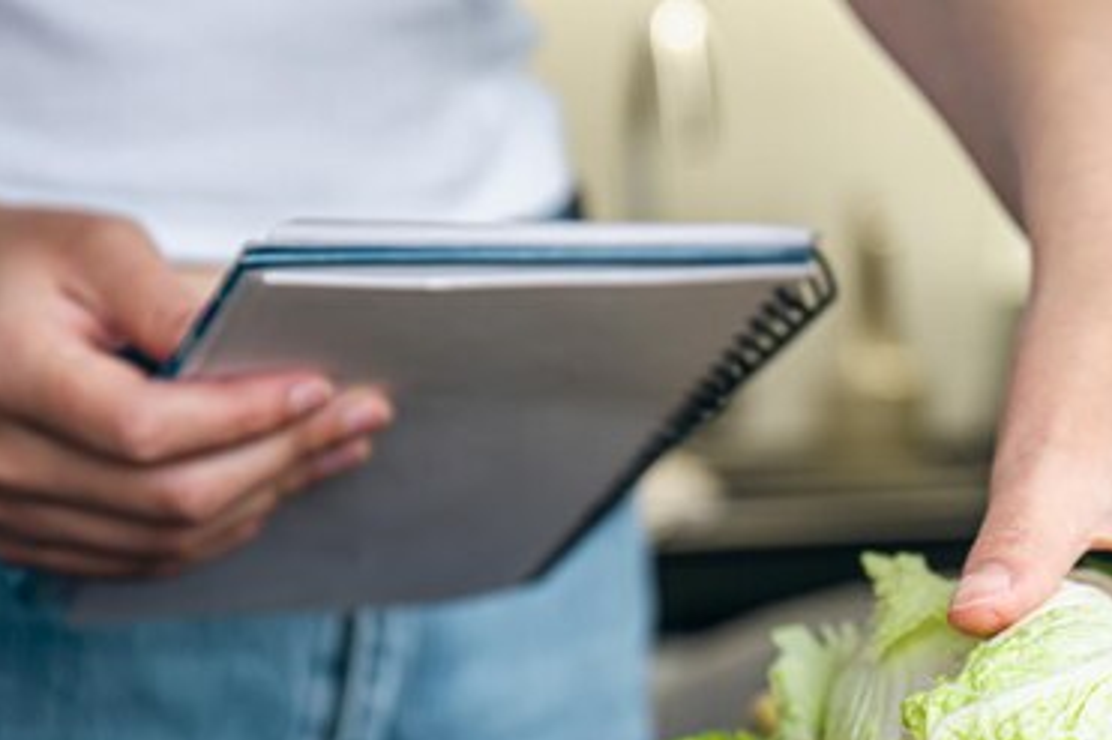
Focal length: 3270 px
Could you tell me how far apart point column 391, row 375 and the gray spiral notebook at column 475, row 390 really are (cm)? Answer: approx 3.1 centimetres
From the camera, how far is the gray spiral notebook at column 475, row 390 (cm)? Answer: I'd estimate 93.5 centimetres.
depth from camera for point column 1098, row 648
(Unit: cm) Answer: Roughly 73.7 centimetres from the viewpoint.
Quick one: depth of point column 277, row 408 (cm)? Answer: Estimated at 90.3 centimetres.
